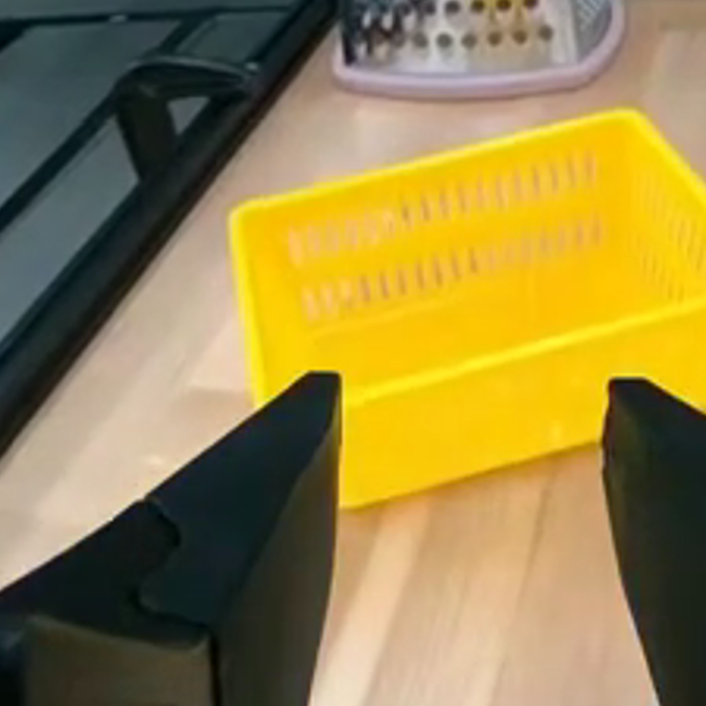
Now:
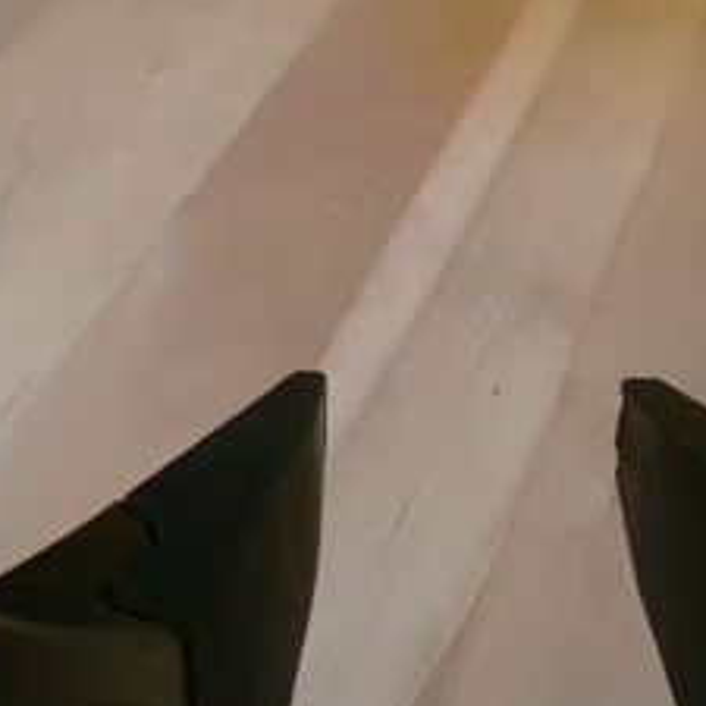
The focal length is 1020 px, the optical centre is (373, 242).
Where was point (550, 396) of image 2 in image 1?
out of view
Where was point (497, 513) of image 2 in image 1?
out of view
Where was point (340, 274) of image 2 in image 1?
out of view
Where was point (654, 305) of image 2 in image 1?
out of view
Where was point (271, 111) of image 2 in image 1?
out of view
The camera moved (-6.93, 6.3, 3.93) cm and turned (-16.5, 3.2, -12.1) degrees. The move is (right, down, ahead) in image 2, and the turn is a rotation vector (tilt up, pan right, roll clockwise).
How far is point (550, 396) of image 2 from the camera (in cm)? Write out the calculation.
Same point in image 1: out of view, so can't triangulate
Depth ≈ 20.1 cm
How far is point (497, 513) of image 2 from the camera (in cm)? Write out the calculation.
Same point in image 1: out of view, so can't triangulate
Depth ≈ 18.5 cm
